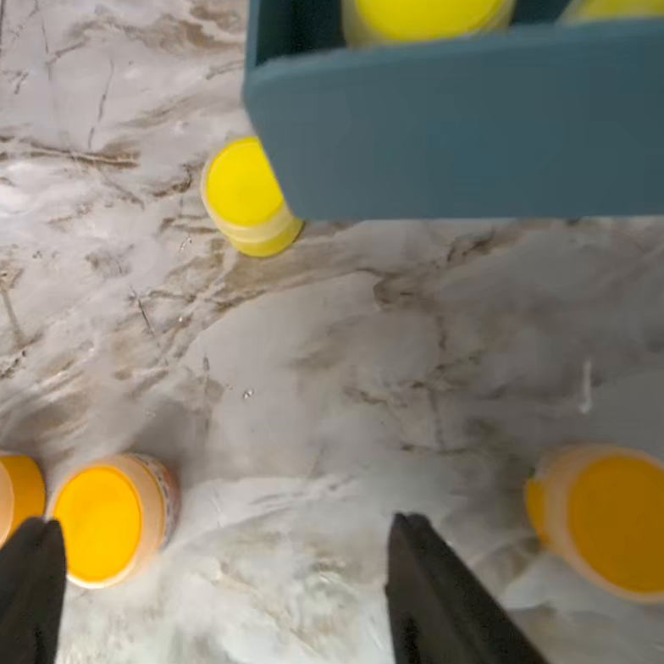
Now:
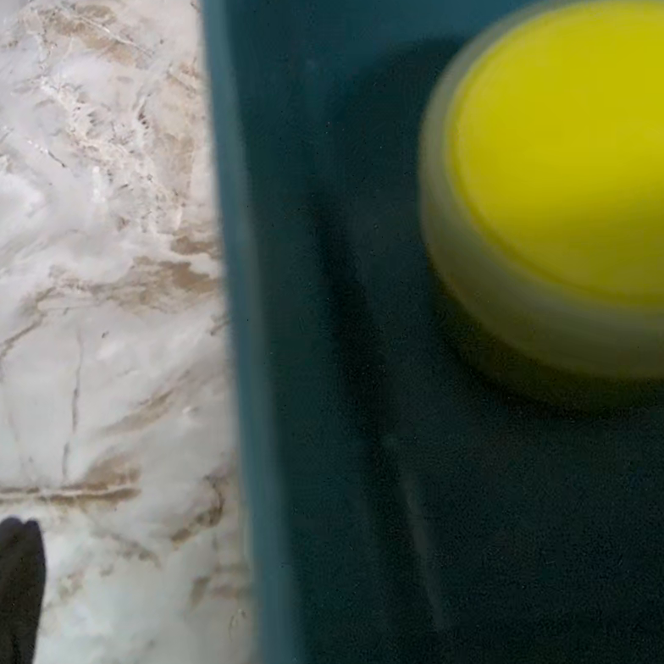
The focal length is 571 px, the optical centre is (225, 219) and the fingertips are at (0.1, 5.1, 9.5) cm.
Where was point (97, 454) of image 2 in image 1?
[113, 138]
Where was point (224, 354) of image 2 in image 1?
[213, 92]
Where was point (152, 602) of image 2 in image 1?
[135, 226]
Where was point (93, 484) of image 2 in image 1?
[107, 155]
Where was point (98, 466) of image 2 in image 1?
[112, 145]
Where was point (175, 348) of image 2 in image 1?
[179, 82]
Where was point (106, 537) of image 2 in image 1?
[111, 186]
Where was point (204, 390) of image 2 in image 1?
[194, 113]
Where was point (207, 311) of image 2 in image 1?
[207, 62]
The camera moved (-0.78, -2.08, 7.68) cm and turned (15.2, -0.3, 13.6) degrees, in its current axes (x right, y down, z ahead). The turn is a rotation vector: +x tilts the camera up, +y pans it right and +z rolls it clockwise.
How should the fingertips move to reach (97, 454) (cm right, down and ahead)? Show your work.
In image 1: (113, 138)
Lens distortion: small, but non-square pixels can throw off triangulation
Estimated depth ~ 17.0 cm
Right of the camera ~ -3.8 cm
Down from the camera ~ 6.5 cm
From the fingertips = (right, down, depth) - fingertips = (-3.8, 6.5, 17.0) - (0.1, 5.1, 9.5) = (-3.9, 1.4, 7.5) cm
Would closing now pinch that exact spot? no
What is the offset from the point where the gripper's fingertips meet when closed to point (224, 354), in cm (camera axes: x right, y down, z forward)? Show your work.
In image 1: (213, 92)
Lens distortion: small, but non-square pixels can throw off triangulation
Estimated depth ~ 17.2 cm
Right of the camera ~ 0.0 cm
Down from the camera ~ 3.8 cm
From the fingertips = (right, down, depth) - fingertips = (0.0, 3.8, 17.2) - (0.1, 5.1, 9.5) = (-0.1, -1.3, 7.7) cm
Would closing now pinch that exact spot? no
